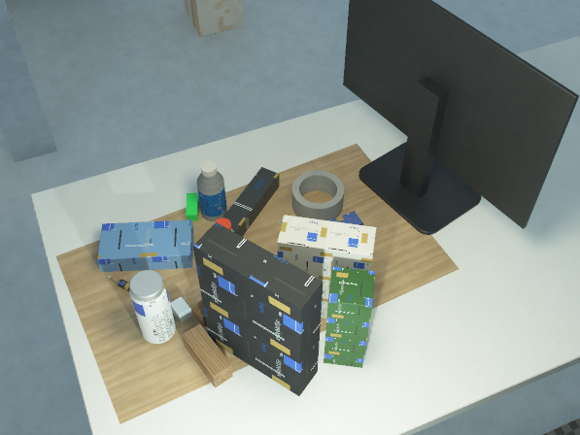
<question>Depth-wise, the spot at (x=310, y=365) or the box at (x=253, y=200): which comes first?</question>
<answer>the spot at (x=310, y=365)</answer>
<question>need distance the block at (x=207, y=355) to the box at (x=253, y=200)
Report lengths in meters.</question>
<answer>0.35m</answer>
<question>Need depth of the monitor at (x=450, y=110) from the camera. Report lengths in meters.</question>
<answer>1.29m</answer>
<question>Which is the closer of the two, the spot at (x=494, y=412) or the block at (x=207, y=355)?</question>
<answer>the block at (x=207, y=355)</answer>
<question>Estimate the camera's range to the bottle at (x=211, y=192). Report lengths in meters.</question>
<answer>1.37m</answer>
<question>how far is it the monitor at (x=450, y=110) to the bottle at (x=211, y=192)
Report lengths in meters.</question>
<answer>0.47m</answer>
